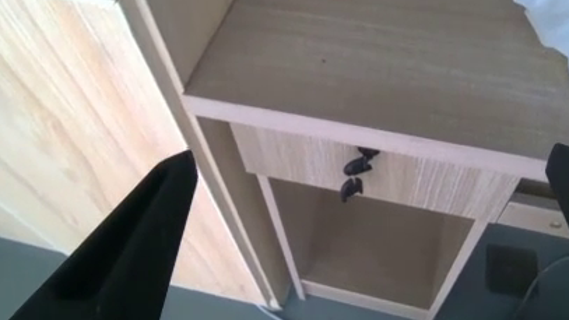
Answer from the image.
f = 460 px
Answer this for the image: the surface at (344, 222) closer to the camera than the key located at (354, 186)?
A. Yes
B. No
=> B. No
